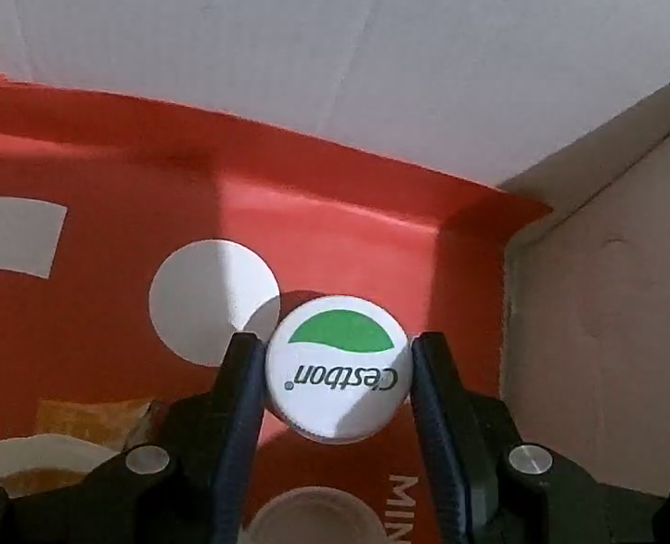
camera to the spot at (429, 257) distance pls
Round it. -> The spot at (429, 257) sits about 6 inches away.
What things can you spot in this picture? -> I can see a white and green bottle cap, black gripper fingers, a red printed surface with white shapes, a pale round object at the bottom, and pale cardboard-like walls.
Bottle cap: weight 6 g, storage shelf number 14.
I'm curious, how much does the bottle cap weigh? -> 6 g
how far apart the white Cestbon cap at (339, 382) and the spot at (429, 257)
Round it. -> It's about 2 inches.
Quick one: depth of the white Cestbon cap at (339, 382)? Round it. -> Close to 5 inches.
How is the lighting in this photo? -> Uneven, with bright patches and shadows
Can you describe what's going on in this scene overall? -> A black two-fingered gripper has its fingers on either side of a white bottle cap with a green design. Below is a red printed surface with white shapes and some lettering, with pale cardboard-like walls around it. Another pale round object is partly visible at the bottom edge.
